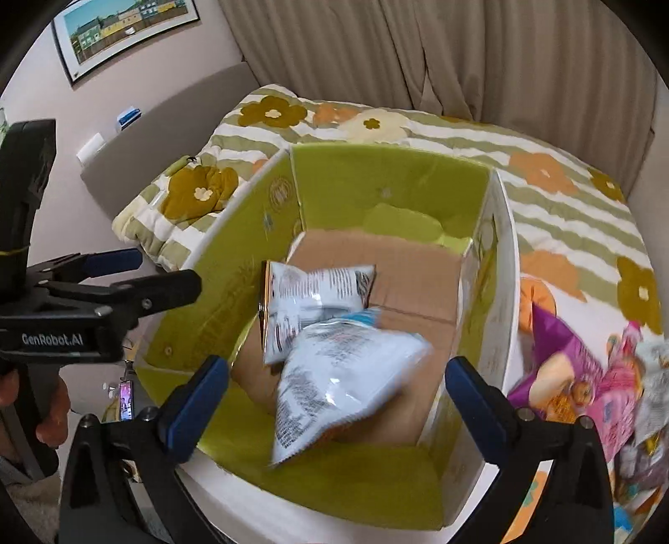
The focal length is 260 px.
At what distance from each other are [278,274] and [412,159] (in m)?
0.180

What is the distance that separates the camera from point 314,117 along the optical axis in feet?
2.996

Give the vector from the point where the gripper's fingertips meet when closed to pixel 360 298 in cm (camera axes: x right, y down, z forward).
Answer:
(2.2, -2.5, 10.1)

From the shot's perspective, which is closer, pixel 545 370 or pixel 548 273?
pixel 545 370

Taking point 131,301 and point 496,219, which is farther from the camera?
point 496,219

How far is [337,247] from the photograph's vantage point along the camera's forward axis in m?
0.309

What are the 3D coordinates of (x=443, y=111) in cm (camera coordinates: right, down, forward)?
(49.2, -78.9, 88.8)

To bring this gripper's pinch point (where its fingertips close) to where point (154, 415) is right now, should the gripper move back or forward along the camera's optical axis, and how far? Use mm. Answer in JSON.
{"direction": "back", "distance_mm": 68}

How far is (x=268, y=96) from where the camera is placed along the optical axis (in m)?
0.909

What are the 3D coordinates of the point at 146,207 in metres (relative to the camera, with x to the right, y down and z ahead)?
(-0.614, -0.255, 0.645)

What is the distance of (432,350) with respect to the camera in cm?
23.0

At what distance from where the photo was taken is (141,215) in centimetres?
63.0

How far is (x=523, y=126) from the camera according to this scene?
719 mm

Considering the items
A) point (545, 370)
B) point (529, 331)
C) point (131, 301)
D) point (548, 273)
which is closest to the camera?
point (131, 301)

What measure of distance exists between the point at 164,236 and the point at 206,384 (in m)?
0.766

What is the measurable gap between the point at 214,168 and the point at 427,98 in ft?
3.045

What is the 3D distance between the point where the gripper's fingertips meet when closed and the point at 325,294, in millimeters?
98

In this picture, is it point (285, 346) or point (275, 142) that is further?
point (275, 142)

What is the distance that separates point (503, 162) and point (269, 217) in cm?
78.5

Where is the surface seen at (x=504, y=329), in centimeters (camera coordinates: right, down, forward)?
(10.1, 2.6, 12.7)

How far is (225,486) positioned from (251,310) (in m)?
0.202

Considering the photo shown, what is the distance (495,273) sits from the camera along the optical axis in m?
0.170

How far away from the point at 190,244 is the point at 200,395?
67.9 cm

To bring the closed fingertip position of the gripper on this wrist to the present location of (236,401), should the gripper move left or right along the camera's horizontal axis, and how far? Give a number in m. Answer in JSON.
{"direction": "left", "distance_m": 0.089}

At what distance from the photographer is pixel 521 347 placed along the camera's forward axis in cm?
21.2

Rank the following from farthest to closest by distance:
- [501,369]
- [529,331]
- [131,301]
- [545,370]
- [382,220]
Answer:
[382,220]
[529,331]
[545,370]
[501,369]
[131,301]

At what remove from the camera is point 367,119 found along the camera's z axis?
2.705ft
